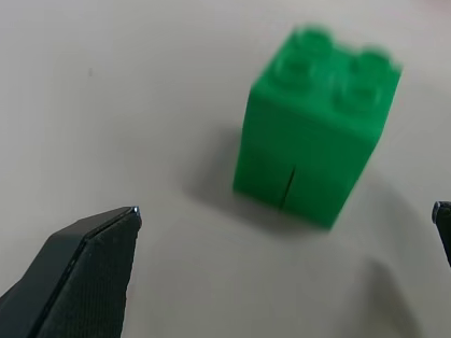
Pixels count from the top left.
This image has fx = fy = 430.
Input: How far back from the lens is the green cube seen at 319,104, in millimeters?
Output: 95
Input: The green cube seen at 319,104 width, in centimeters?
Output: 3.0
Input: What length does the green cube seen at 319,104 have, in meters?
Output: 0.046
